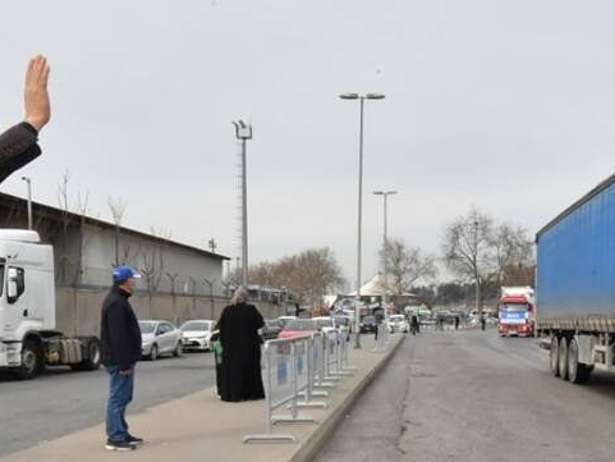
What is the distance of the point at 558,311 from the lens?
21.8 metres

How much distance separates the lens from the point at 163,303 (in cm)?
4989

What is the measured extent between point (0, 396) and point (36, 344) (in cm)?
516

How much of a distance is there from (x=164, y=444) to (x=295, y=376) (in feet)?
6.60

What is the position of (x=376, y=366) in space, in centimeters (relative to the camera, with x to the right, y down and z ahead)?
(177, 345, 2435)

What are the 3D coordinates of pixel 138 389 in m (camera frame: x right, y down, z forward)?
(-3.41, 3.28, 20.17)

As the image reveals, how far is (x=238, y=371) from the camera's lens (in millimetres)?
14534

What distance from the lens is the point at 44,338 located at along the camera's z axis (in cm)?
2496

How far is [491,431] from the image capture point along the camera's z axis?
1220cm

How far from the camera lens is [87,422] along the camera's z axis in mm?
13962

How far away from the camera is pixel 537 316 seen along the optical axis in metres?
25.8

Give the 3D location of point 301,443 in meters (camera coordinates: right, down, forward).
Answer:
(-0.06, 2.21, 10.01)

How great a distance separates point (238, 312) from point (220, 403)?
150 centimetres

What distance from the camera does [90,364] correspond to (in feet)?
93.6

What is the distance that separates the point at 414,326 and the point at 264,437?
1959 inches

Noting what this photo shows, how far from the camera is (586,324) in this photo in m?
18.2
